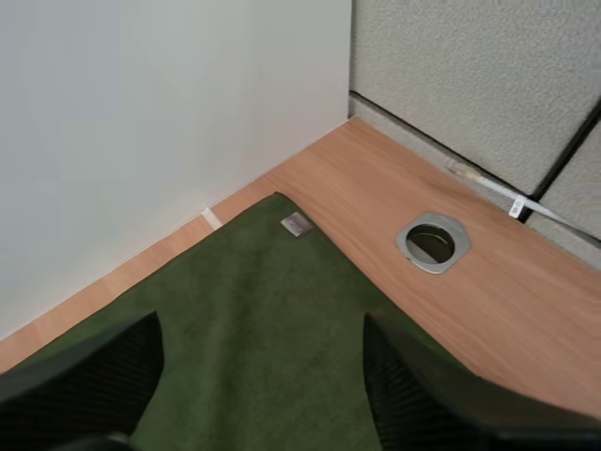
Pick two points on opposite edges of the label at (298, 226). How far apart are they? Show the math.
Physical size ~ 3.1 cm
Opposite edges: (288, 216), (305, 233)
Size in the image = sqrt((305 - 288)**2 + (233 - 216)**2) = 24 px
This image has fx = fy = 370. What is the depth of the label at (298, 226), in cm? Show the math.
Distance from the camera = focal length * physical size / size in the image = 370 * 3.1 / 24 = 47.8 cm
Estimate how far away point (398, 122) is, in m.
0.503
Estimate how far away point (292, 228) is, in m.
0.449
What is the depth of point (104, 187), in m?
0.344
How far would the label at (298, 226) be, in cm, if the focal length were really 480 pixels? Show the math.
Distance from the camera = focal length * physical size / size in the image = 480 * 3.1 / 24 = 62.0 cm
